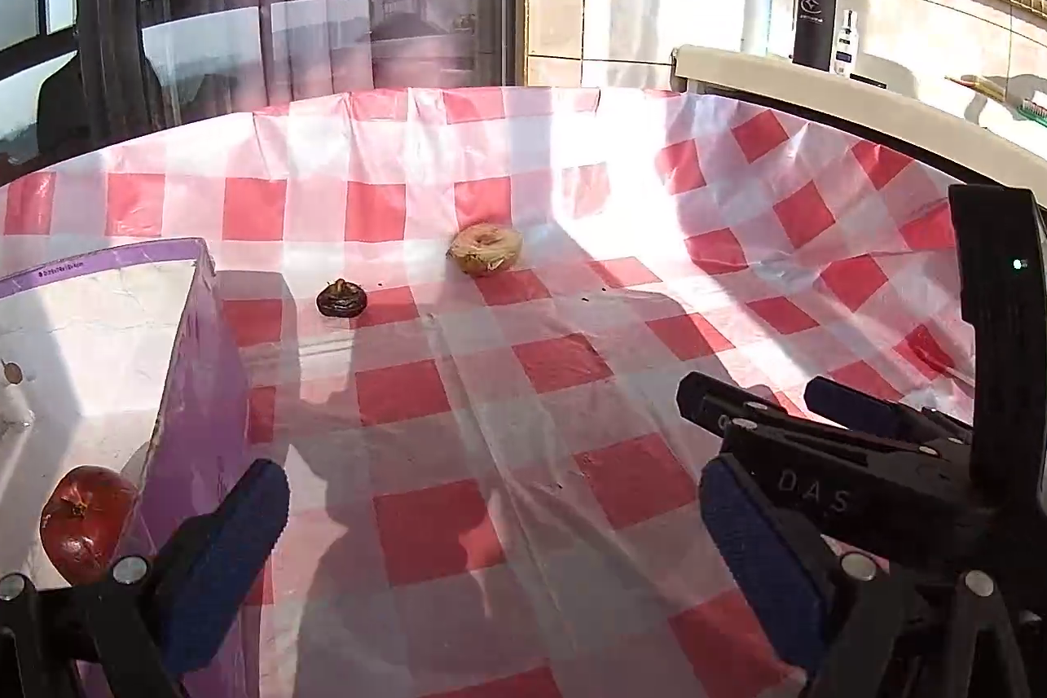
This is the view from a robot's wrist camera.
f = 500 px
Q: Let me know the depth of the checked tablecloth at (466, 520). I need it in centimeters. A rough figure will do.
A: The checked tablecloth at (466, 520) sits about 24 centimeters away.
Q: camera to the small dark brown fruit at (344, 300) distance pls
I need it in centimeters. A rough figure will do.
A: I'd say 39 centimeters.
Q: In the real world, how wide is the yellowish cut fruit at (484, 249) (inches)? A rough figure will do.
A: 3 inches
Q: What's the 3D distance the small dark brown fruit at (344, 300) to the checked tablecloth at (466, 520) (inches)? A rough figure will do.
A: 9 inches or so.
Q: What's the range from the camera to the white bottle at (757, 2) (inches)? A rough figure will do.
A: Somewhere near 23 inches.
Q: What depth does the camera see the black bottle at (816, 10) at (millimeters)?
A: It's roughly 534 millimeters from the lens.
